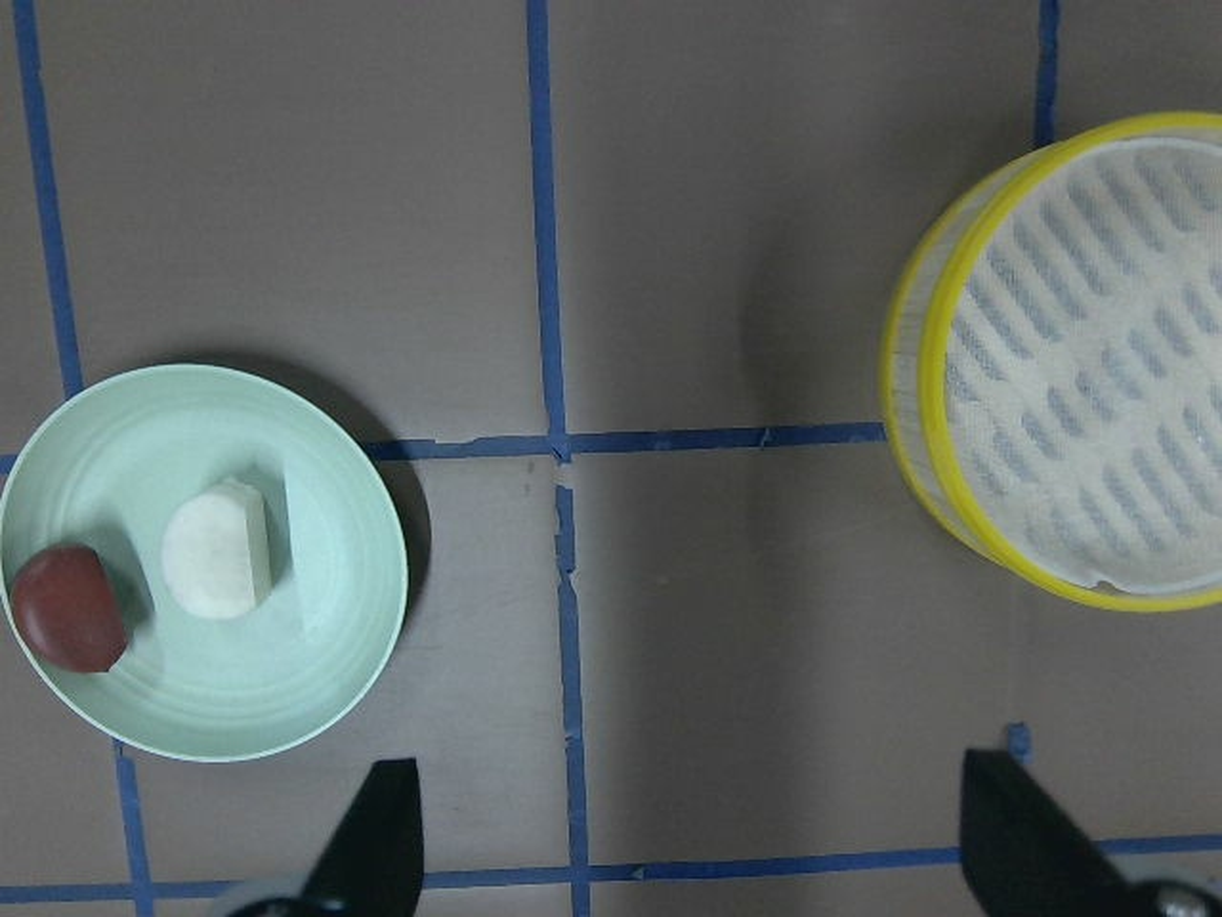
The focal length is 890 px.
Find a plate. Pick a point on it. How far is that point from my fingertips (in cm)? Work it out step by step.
Where the fingertips would meet: pixel (684, 779), depth ~ 16.0 cm
Plate: pixel (249, 686), depth ~ 46.5 cm
Ahead = object depth - fingertip depth = 46.5 - 16.0 = 30.5 cm
Right of the fingertips ~ -20.5 cm
Down from the fingertips ~ 6.1 cm
Total distance = sqrt(ahead**2 + right**2 + down**2) = sqrt(30.5**2 + (-20.5)**2 + 6.1**2) = 37.3 cm
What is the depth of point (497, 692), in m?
0.475
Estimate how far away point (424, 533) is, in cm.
46.1
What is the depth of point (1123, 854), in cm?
49.8
